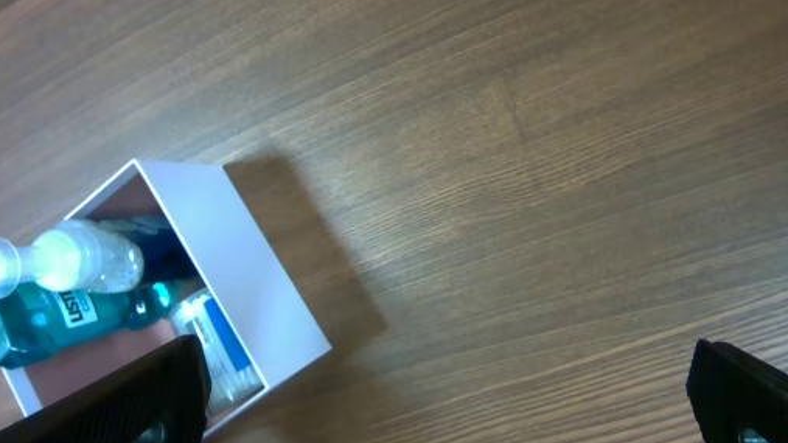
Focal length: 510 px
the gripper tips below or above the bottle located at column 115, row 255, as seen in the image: below
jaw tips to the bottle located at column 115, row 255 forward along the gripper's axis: 228 millimetres
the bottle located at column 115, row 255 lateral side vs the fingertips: left
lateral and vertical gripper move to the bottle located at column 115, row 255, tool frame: left by 248 millimetres, down by 128 millimetres
